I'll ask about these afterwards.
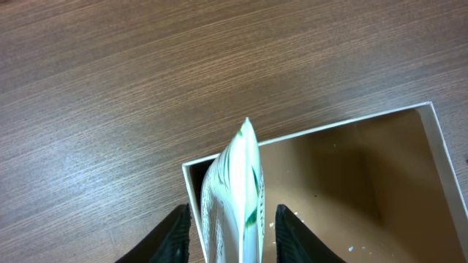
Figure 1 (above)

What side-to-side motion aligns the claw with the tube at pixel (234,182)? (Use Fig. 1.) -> That's 1 mm right.
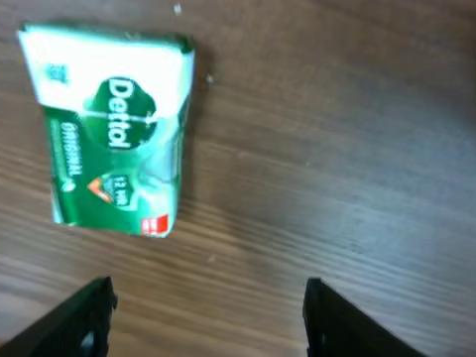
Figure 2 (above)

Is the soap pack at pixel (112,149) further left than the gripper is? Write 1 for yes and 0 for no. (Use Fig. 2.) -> 1
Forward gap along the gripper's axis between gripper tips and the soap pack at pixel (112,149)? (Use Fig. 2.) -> Looks like 42 mm.
